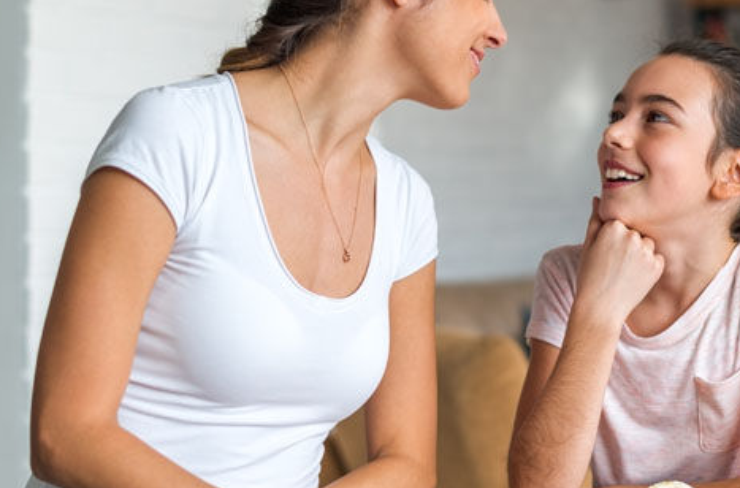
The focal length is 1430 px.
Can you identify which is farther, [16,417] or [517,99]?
[517,99]

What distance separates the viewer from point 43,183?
2.99 m

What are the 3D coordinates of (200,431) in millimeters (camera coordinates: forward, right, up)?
(1412, -165, -183)

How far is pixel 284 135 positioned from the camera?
58.1 inches

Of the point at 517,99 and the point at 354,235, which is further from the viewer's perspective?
the point at 517,99

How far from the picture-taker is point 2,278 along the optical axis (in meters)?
3.02

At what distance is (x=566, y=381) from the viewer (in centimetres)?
153

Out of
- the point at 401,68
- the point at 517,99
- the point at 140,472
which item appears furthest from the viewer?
the point at 517,99

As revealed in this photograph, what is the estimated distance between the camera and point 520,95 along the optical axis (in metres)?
5.18

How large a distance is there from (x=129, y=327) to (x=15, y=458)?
6.11 feet

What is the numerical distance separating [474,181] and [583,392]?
3.40 metres

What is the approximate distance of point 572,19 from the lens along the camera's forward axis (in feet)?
18.3

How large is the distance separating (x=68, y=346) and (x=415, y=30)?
1.57ft

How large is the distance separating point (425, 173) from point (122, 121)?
10.6ft

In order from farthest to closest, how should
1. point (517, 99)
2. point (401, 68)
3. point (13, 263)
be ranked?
1. point (517, 99)
2. point (13, 263)
3. point (401, 68)

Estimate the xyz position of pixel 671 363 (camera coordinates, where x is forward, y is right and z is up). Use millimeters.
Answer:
(1607, 341, -136)

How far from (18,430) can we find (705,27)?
4.09 m

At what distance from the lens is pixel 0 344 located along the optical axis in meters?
3.03

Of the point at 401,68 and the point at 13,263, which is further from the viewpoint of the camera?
the point at 13,263

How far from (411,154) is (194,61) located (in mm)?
1245

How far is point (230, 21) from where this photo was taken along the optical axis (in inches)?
137

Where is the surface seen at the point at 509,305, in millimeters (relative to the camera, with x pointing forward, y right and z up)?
(4457, 436, -191)

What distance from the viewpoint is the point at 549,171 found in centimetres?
546
